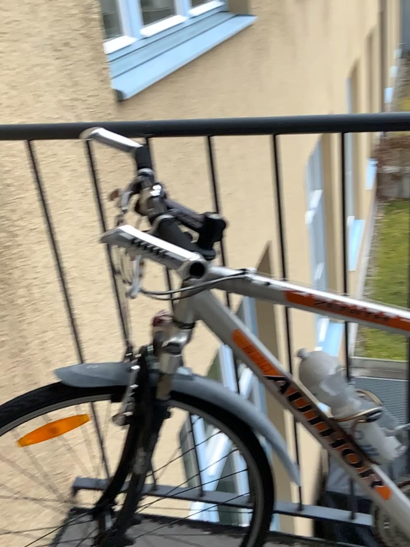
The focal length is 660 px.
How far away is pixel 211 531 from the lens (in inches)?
60.8

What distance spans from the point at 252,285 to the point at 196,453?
1.50 ft

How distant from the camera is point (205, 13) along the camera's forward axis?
3.22 metres

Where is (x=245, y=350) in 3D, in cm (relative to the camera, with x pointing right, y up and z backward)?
(7, -13, -114)

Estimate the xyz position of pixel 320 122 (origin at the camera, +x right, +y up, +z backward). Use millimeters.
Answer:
(206, 267, -1164)

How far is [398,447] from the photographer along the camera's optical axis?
114 centimetres

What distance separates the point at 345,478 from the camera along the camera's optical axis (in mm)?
1325

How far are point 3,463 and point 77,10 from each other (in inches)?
45.2

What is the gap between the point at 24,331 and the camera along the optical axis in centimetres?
157

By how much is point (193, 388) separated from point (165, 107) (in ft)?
5.34

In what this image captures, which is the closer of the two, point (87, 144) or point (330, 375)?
point (330, 375)

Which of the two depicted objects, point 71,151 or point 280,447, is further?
point 71,151

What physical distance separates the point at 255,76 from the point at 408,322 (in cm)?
279

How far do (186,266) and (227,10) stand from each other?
2984 mm

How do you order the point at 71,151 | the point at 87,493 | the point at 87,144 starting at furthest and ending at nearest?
the point at 71,151 → the point at 87,493 → the point at 87,144

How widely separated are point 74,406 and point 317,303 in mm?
787

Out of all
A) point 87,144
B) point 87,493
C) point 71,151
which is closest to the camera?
point 87,144

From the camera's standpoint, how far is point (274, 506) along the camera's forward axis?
4.59 feet

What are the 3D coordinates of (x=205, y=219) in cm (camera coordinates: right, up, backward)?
(0, 9, -109)

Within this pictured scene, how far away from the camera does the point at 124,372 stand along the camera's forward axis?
3.80 ft

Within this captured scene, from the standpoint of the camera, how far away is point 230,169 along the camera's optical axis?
3.48 m

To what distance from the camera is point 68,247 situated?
174 centimetres
